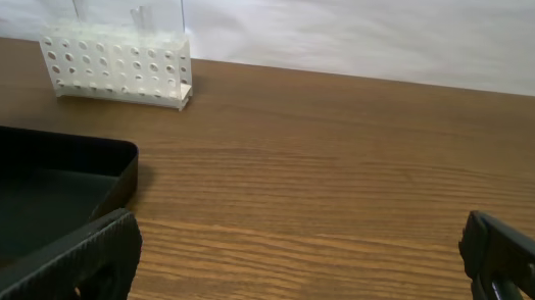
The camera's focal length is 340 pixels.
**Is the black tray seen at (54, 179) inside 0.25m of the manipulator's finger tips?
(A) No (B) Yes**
A

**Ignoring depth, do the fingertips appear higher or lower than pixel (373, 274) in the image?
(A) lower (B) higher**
B

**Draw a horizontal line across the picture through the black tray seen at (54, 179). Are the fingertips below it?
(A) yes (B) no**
A

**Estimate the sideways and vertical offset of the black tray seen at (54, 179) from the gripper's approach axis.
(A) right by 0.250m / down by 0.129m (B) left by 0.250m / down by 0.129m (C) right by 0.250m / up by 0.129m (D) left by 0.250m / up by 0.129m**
B

